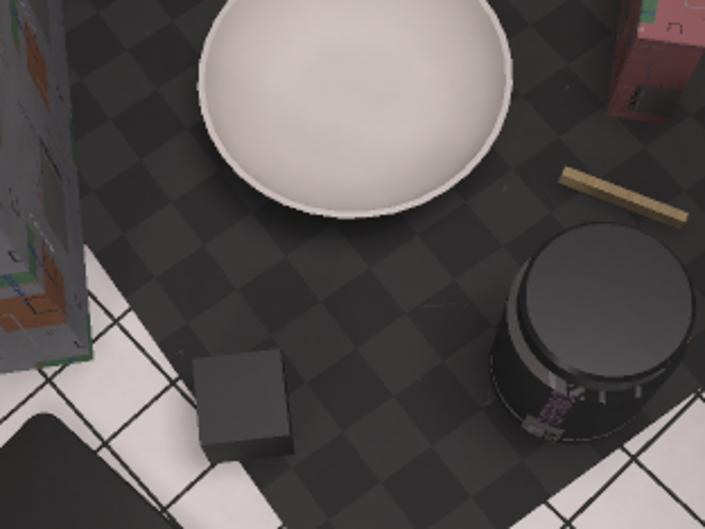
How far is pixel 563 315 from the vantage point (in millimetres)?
463

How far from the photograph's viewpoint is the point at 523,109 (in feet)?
1.982

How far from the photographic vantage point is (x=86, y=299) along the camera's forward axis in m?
0.564

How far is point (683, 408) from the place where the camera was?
1.809 feet

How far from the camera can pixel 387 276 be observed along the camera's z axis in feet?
1.879
